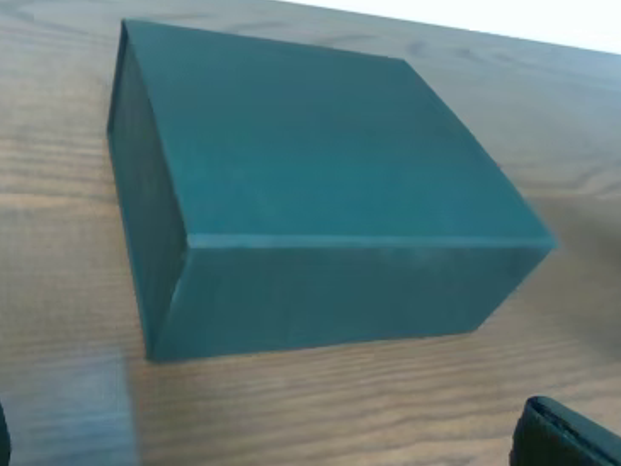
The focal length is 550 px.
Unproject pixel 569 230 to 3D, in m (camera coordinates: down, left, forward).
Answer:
(-0.002, -0.217, 0.489)

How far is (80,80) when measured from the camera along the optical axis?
1.306 ft

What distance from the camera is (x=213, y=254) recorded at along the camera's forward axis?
0.208 m

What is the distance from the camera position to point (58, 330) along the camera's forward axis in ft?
0.825

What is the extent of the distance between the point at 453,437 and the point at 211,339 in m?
0.136

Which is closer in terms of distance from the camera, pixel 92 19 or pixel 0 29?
pixel 0 29

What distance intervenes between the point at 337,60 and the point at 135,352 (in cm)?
22.1

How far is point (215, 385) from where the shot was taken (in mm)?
262

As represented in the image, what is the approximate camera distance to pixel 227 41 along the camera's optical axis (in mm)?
326

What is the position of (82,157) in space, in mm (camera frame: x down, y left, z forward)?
(-48, 146, 340)

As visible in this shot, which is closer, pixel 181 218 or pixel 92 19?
pixel 181 218

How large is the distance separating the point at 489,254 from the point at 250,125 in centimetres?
13.5

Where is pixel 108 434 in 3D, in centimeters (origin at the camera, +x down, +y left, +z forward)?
(8.6, 8.6, 22.7)

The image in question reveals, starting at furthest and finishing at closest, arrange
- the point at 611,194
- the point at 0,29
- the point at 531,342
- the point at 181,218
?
the point at 611,194
the point at 0,29
the point at 531,342
the point at 181,218

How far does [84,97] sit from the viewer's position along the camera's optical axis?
384 millimetres

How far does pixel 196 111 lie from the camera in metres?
0.261

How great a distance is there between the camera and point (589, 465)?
3.06 inches

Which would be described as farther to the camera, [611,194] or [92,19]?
[611,194]

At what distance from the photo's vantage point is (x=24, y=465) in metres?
0.206

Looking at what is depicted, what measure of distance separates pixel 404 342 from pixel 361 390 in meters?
0.048

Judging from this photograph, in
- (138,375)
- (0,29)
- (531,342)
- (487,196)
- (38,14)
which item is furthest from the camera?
(38,14)

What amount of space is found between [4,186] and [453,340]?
0.280m

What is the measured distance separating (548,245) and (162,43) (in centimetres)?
23.3
